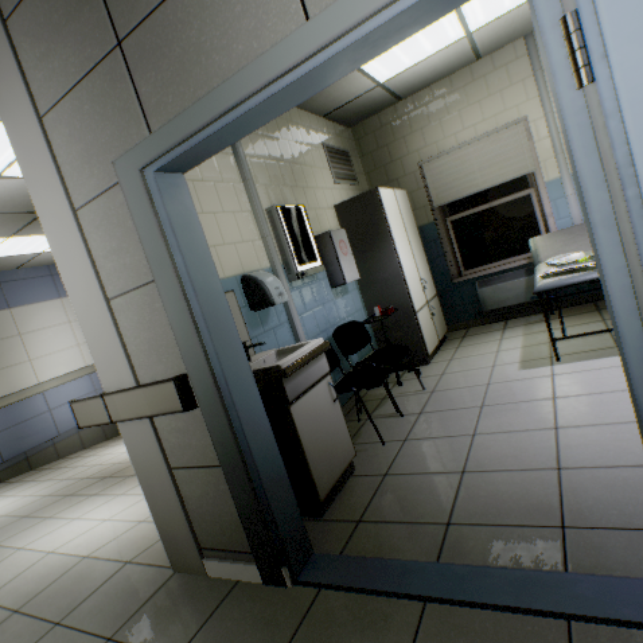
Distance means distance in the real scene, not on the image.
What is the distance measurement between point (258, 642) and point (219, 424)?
0.93 meters

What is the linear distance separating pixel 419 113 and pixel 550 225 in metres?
2.26

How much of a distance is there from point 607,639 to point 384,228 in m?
4.10

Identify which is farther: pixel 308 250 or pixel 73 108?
pixel 308 250

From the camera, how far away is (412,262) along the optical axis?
5.41 m

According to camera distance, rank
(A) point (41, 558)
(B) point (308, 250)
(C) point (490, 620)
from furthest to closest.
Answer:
(B) point (308, 250) > (A) point (41, 558) > (C) point (490, 620)

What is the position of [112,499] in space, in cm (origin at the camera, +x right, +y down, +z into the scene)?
(-215, 183, 421)

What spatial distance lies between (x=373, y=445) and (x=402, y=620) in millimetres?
1700

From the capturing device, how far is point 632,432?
2584mm

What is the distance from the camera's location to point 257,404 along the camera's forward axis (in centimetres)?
213

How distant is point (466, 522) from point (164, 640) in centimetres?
156

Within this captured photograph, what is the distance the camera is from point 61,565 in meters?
2.93

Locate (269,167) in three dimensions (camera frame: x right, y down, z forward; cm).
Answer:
(-51, -148, 413)

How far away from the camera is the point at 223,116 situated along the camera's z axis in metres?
1.65

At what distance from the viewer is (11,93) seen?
2.11 meters

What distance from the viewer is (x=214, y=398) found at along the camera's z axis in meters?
2.00

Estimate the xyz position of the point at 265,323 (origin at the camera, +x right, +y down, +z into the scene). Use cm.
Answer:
(-47, 2, 349)

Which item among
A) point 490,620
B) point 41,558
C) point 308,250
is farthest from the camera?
point 308,250

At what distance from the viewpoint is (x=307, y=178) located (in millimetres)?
4795

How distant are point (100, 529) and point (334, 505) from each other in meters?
2.16

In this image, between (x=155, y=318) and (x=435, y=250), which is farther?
(x=435, y=250)

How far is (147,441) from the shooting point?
2.30m

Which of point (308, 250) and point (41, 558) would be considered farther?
point (308, 250)
